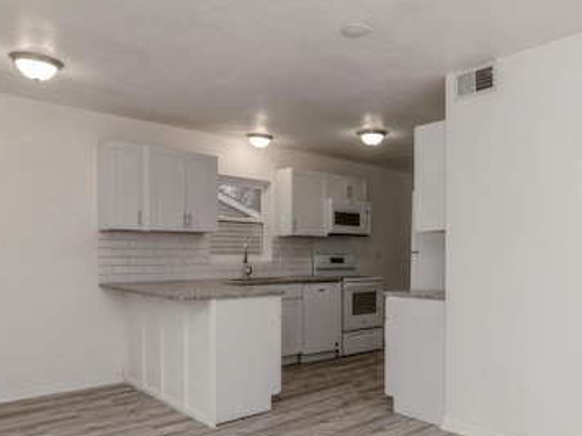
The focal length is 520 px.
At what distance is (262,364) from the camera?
4.05m

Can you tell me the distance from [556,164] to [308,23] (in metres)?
1.66

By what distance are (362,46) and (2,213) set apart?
130 inches

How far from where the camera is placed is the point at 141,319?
4885 millimetres

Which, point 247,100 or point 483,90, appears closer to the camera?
point 483,90

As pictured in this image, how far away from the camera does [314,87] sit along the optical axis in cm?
418

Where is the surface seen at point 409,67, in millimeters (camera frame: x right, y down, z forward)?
(828, -1025, 3672)

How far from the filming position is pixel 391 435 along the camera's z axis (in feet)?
11.3

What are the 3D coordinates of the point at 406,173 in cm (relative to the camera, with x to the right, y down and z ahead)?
(182, -68, 817)

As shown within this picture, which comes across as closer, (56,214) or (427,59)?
(427,59)

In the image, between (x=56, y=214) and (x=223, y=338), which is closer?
(x=223, y=338)

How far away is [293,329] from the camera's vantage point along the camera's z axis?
585 centimetres

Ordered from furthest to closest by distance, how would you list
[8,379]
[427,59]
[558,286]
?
[8,379] > [427,59] > [558,286]

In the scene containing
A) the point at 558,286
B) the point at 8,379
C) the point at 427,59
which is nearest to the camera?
the point at 558,286

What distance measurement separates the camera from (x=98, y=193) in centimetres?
517

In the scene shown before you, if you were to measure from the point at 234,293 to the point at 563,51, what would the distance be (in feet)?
8.76

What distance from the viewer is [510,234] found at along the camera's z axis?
10.6ft

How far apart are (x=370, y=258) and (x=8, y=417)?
4.84 metres

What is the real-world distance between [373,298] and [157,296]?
3.34 m

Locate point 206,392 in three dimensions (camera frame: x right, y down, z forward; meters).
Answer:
(-0.61, 1.29, 3.81)

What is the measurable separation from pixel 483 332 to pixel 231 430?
6.23 feet

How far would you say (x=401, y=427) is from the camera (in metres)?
3.62

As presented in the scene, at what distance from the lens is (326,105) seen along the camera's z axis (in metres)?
4.66
